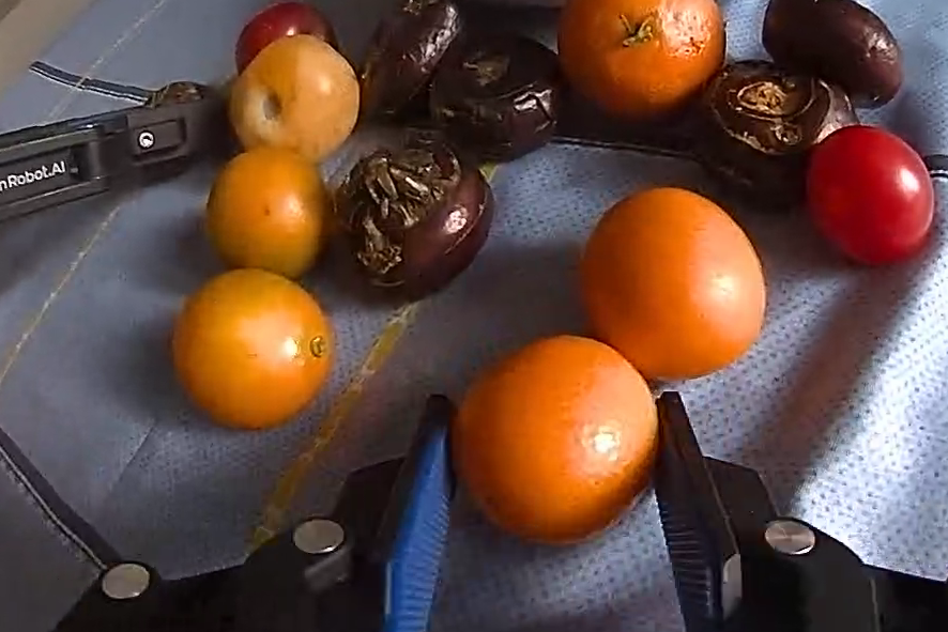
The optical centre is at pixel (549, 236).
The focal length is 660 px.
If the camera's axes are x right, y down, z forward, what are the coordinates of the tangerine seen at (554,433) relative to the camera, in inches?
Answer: (0.0, 1.2, 4.0)
